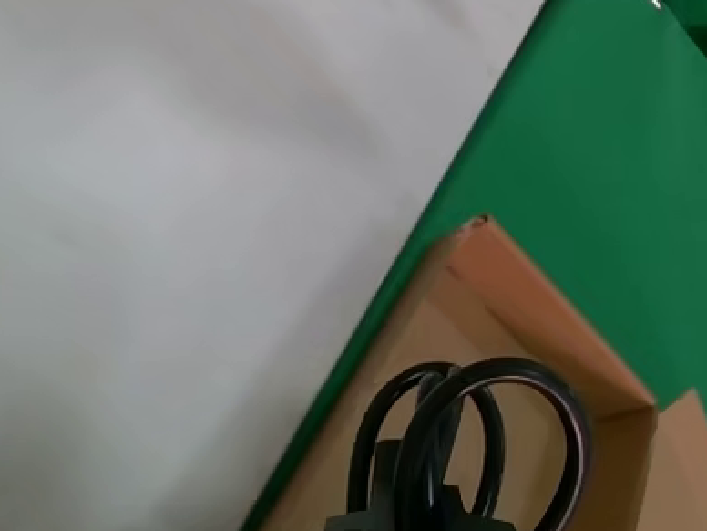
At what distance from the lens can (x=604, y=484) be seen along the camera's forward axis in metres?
0.449

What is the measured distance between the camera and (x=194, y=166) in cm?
37.1

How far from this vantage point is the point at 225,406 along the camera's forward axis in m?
0.339

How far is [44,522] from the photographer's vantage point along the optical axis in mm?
280

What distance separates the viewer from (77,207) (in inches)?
12.89

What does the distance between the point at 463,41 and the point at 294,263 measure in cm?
26.9

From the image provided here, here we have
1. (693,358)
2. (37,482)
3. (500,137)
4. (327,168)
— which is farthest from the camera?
(693,358)

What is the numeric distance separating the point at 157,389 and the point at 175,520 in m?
0.056

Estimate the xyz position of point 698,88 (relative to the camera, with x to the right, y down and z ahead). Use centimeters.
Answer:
(39.7, -20.3, 79.7)

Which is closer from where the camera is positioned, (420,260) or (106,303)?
(106,303)

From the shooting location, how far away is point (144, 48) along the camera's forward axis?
37.6cm

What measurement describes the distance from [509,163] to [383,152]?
0.421 feet

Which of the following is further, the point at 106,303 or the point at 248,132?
the point at 248,132

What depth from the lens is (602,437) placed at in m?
0.478

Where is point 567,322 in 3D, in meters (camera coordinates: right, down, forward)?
(0.136, 0.036, 0.450)

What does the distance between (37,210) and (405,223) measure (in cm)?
21.7

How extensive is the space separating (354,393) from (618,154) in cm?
40.7

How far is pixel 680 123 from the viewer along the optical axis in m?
0.740

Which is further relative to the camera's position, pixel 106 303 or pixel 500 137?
pixel 500 137

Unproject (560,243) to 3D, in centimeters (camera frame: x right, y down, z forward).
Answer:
(16.0, -1.7, 54.6)

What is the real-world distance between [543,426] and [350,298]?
0.168 meters

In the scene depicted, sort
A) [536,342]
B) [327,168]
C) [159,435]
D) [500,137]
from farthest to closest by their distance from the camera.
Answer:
[500,137] > [536,342] > [327,168] > [159,435]

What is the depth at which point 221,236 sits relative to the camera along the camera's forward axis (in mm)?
367
